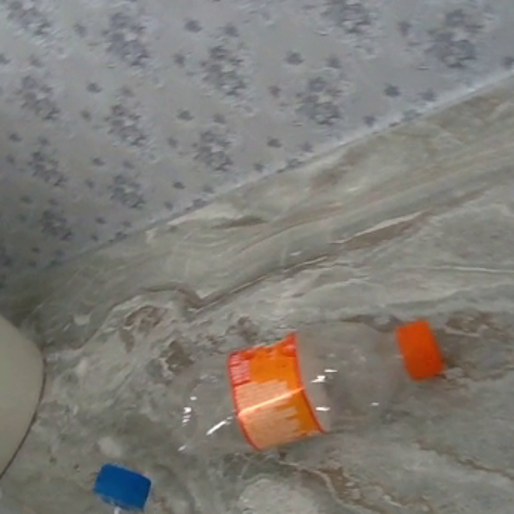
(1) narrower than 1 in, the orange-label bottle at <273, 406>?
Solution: no
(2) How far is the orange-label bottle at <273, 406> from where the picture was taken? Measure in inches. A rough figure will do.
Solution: 12 in
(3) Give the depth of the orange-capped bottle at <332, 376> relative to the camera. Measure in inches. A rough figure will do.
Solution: 12 in
